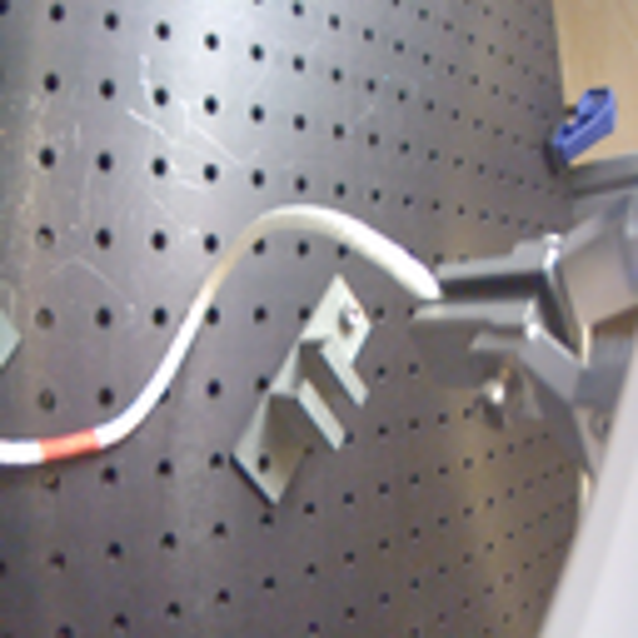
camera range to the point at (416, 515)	30.4 centimeters
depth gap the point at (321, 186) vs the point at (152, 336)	5.4 centimeters
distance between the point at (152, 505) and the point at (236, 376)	5.9 centimeters
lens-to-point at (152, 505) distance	21.3 centimeters
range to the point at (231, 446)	23.6 centimeters
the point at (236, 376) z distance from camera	23.9 centimeters
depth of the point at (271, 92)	25.2 centimeters
